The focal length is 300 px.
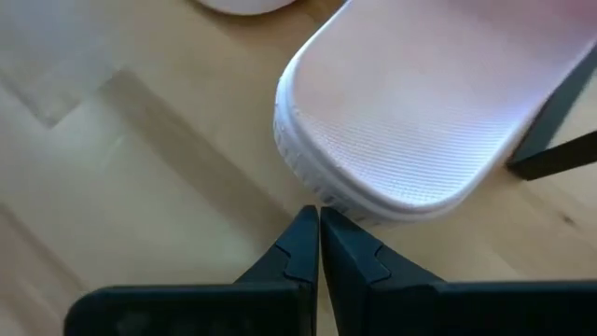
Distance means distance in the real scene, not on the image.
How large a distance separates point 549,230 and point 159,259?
166 mm

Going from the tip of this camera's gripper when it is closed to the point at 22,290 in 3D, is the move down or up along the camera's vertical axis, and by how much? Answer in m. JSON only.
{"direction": "down", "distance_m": 0.030}

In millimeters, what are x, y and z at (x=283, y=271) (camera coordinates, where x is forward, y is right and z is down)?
(61, -3, 21)

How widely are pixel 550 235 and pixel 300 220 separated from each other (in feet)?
0.38

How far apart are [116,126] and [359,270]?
12.6 cm

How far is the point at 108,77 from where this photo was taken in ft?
0.47

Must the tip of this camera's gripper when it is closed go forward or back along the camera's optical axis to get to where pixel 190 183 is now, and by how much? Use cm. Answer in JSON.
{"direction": "forward", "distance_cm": 2.2}

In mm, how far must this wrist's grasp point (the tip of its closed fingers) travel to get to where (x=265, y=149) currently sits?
45

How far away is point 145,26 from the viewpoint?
0.496 ft

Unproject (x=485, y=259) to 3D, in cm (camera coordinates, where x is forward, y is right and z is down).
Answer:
(12.6, 7.9, 3.8)

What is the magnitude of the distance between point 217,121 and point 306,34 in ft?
0.21

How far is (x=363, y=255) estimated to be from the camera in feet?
0.23

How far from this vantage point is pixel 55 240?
4.86 inches

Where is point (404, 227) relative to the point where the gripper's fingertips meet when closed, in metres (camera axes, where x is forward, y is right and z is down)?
(0.020, 0.035, 0.007)

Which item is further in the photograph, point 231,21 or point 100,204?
point 231,21

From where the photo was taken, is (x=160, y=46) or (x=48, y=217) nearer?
(x=48, y=217)

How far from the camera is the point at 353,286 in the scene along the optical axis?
0.07 meters

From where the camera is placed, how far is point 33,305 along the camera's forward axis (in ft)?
0.38

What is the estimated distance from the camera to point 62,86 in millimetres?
142

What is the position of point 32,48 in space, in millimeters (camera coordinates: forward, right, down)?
(147, -129, -58)

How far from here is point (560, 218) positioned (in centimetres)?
13.1

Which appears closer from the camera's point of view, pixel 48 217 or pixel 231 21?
pixel 48 217

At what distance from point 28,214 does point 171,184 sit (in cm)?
6.0

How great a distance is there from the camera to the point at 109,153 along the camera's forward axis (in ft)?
0.44
